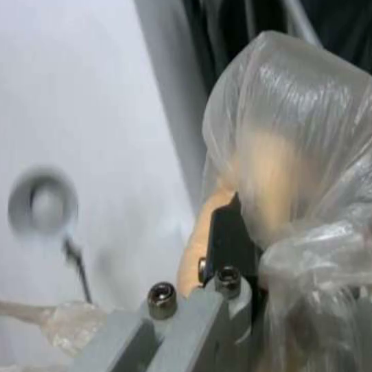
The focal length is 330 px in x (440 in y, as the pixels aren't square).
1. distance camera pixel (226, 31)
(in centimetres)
Around 94.9 cm.
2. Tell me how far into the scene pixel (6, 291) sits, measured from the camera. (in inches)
Around 51.3 in.
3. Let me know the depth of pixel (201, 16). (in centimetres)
Around 95.1 cm.
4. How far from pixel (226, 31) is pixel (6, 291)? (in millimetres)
Around 1038 mm.
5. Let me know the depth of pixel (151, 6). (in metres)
Around 0.919 m.
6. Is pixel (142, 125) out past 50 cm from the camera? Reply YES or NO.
YES.
